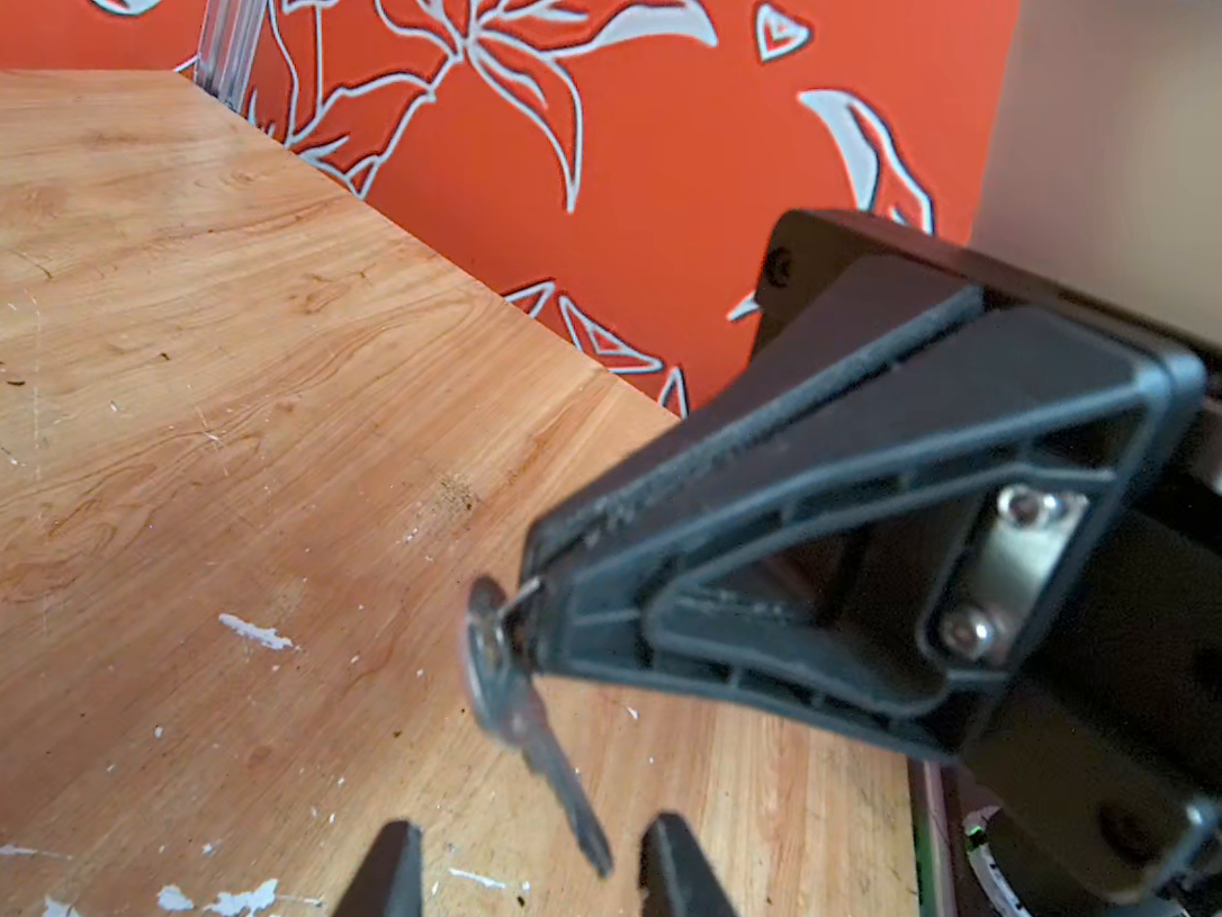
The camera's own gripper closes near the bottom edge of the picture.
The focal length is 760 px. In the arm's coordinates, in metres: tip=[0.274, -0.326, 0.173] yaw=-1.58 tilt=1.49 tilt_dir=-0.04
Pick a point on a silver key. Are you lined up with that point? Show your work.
Silver key: at (500, 664)
Spot straight below the gripper: below the picture
Error right in the picture: about -0.011 m
Error up in the picture: about 0.008 m
Picture right, in the arm's axes = (cos(yaw), sin(yaw)) = (cos(-1.58), sin(-1.58)) = (-0.009, -1.000)
Picture up, in the arm's axes = (-sin(yaw), cos(yaw)) = (1.000, -0.009)
Move = error right * picture right + error up * picture up = -0.011 * (-0.009, -1.000) + 0.008 * (1.000, -0.009) = (0.008, 0.011) m
Target = tip + move = (0.274, -0.326) + (0.008, 0.011) = (0.282, -0.315) m
Length of the move = sqrt(0.008^2 + 0.011^2) = 0.014 m
Lined up (within 0.02 m)? 0.014 < 0.02, so yes
